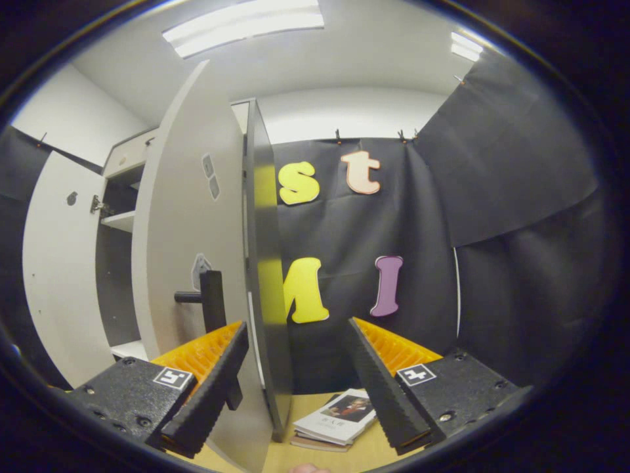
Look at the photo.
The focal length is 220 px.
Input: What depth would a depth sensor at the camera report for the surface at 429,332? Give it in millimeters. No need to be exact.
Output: 754
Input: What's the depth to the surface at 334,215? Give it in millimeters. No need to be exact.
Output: 874
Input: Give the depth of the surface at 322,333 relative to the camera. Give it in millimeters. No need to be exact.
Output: 774
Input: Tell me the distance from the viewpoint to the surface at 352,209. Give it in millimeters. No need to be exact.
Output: 871
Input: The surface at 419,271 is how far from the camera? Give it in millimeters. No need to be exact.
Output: 804
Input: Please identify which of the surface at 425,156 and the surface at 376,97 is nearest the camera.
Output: surface at 425,156
